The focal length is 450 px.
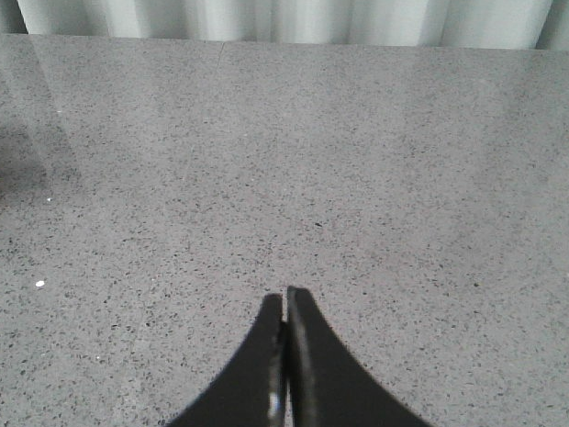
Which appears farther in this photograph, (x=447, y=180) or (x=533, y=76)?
(x=533, y=76)

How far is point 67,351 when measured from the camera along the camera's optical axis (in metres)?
0.288

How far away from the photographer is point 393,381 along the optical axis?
0.280 metres

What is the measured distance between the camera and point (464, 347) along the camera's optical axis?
0.298 meters

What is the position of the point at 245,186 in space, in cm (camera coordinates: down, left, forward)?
(-2.4, 3.5, 40.6)

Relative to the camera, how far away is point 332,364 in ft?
0.262

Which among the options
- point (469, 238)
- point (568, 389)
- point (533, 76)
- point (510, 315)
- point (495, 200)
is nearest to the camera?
point (568, 389)

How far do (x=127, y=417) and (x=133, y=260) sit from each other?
0.117m

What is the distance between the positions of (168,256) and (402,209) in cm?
19.9

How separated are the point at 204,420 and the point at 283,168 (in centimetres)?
37.0

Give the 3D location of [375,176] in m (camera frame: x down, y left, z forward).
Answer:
(-0.034, -0.085, 0.423)

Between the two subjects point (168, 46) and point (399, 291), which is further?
point (168, 46)

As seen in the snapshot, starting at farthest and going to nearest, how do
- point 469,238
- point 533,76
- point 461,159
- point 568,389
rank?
1. point 533,76
2. point 461,159
3. point 469,238
4. point 568,389

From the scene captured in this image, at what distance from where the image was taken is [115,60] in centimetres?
57.9

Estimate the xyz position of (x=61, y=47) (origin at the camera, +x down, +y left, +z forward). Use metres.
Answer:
(-0.222, 0.299, 0.601)

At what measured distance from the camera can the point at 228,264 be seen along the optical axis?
13.47 inches

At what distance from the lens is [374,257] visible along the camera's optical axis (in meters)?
0.351

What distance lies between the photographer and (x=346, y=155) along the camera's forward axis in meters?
0.445

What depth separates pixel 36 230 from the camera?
362mm

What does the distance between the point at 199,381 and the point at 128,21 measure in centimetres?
53.0

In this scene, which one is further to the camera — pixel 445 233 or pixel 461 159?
pixel 461 159

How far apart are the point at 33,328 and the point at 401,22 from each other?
1.874 feet

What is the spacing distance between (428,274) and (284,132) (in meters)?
0.213
